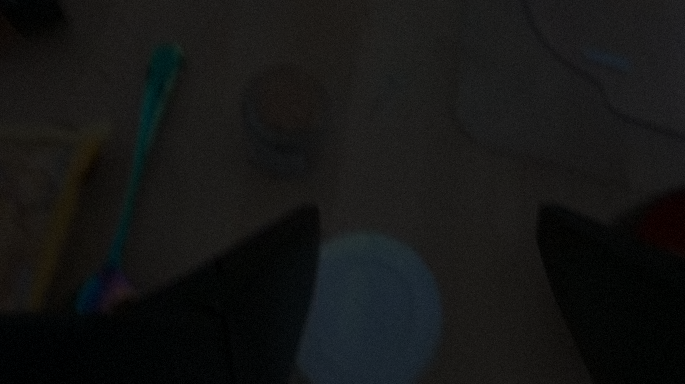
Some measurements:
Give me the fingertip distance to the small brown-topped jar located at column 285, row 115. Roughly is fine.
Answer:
0.10 m
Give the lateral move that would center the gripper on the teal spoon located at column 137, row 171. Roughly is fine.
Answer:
0.13 m left
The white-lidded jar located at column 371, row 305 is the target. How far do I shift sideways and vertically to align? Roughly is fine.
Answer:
0.01 m left; 0.03 m down
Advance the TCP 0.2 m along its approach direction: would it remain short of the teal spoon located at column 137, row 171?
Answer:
no
